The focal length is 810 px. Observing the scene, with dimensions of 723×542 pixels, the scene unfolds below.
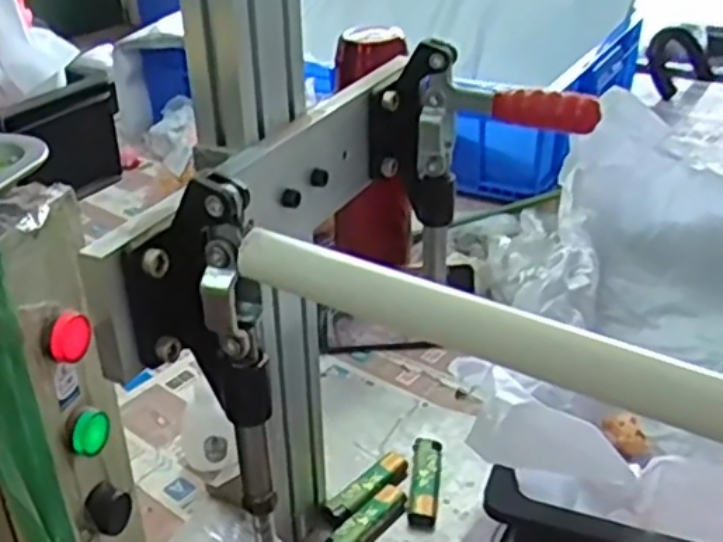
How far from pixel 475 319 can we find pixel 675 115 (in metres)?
1.076

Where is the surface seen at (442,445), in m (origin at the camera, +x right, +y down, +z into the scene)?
(0.062, 0.136, 0.639)

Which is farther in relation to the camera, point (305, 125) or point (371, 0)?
point (371, 0)

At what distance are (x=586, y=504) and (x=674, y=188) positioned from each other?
0.389 m

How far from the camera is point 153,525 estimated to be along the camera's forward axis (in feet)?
1.904

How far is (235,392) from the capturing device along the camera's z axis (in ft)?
1.145

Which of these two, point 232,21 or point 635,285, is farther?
point 635,285

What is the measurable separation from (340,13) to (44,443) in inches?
44.31

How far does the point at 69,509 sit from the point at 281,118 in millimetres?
257

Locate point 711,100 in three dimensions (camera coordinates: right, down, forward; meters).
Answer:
(0.495, -0.243, 1.254)

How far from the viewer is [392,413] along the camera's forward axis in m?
0.679

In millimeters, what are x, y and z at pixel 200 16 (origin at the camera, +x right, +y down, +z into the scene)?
(-76, -119, 377)

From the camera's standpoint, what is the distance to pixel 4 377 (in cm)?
39.0

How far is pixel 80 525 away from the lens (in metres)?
0.467

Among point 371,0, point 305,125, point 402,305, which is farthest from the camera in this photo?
point 371,0

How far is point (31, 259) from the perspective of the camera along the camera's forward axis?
15.47 inches

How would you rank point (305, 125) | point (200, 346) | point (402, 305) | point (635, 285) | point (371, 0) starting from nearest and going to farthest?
point (402, 305) → point (200, 346) → point (305, 125) → point (635, 285) → point (371, 0)

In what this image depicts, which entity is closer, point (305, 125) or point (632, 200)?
point (305, 125)

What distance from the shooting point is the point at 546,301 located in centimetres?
61.1

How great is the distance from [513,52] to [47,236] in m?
1.062

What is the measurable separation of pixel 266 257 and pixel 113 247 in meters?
0.060

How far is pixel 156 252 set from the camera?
313 mm

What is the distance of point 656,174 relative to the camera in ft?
2.557
